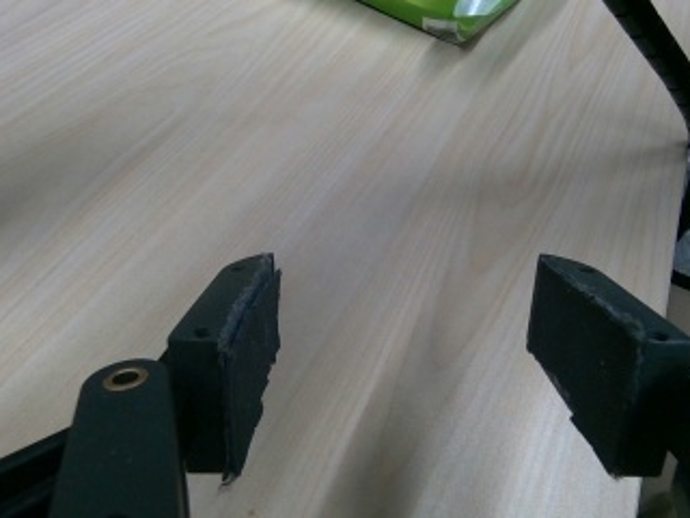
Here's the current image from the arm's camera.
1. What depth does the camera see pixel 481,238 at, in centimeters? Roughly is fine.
~19 centimetres.
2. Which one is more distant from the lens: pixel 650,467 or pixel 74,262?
Pixel 74,262.
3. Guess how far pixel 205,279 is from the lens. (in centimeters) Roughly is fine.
~18 centimetres.
